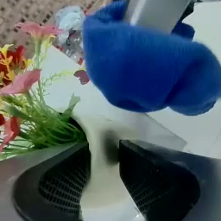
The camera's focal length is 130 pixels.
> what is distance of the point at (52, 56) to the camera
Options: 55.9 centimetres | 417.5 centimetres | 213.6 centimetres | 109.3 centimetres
55.9 centimetres
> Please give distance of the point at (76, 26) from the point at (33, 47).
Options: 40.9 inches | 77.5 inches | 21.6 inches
21.6 inches
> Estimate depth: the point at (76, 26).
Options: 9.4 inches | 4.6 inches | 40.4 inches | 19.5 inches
40.4 inches
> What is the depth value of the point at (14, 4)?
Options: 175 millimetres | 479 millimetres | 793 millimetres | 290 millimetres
793 millimetres
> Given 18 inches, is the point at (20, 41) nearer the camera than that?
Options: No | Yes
No
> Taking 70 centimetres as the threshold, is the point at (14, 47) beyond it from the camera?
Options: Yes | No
Yes
